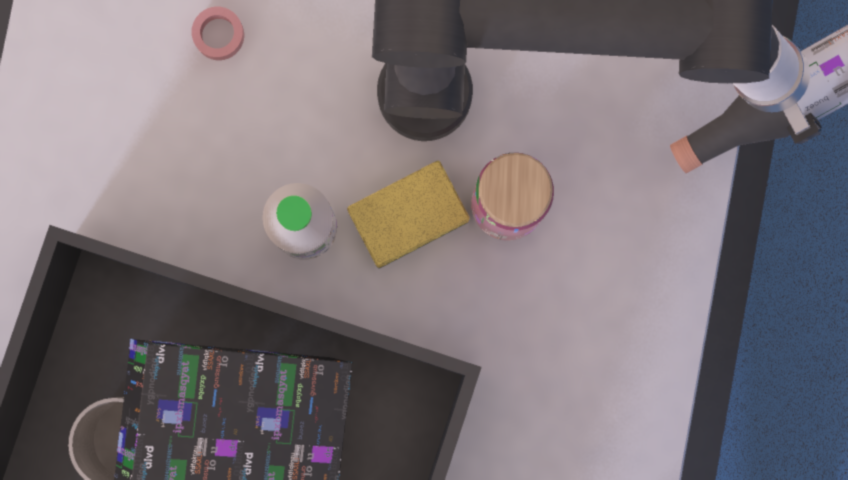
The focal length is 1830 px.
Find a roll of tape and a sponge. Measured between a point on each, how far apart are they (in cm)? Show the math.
Roll of tape: pixel (211, 16), depth ~ 172.4 cm
Sponge: pixel (408, 214), depth ~ 169.9 cm
Difference in the image plane ~ 26.4 cm
Depth difference = 172.4 - 169.9 = 2.5 cm
Straight-line distance = sqrt(difference in the image plane**2 + depth difference**2) = sqrt(26.4**2 + 2.5**2) = 26.5 cm
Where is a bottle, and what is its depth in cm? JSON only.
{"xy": [772, 124], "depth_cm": 160.0}
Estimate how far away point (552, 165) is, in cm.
173.2
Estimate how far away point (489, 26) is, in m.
1.316
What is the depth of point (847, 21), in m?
2.203
